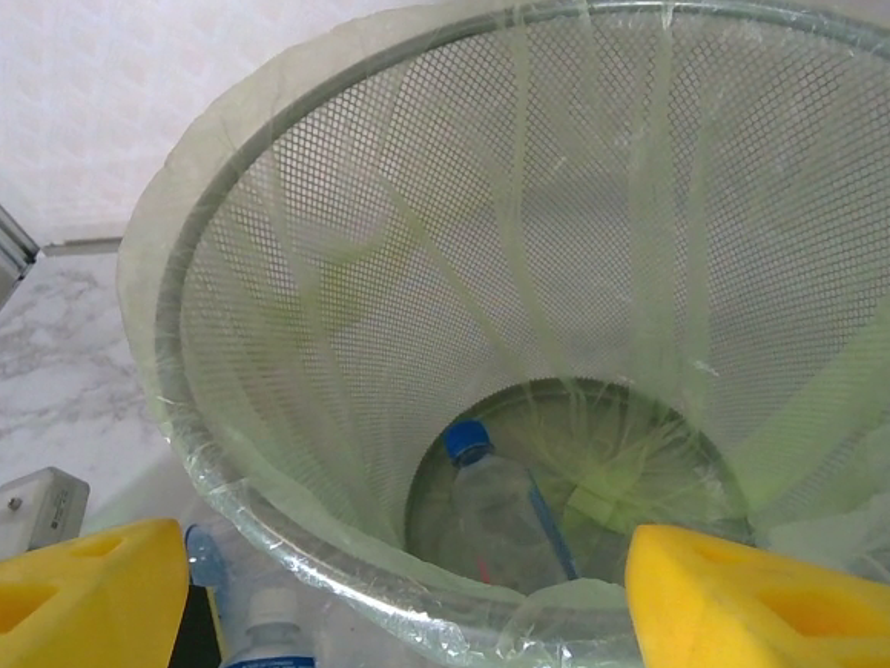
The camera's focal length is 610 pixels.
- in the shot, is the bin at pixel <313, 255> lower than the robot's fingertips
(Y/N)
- N.
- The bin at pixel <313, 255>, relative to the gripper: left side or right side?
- Left.
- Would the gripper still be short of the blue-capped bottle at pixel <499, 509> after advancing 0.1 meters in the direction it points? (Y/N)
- Y.
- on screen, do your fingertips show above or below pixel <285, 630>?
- Above.
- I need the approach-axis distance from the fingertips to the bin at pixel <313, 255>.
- 205 millimeters.
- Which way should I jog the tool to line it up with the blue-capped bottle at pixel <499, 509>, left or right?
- Right.
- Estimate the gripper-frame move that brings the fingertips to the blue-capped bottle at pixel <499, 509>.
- 61 millimeters to the right, 210 millimeters down and 245 millimeters forward.
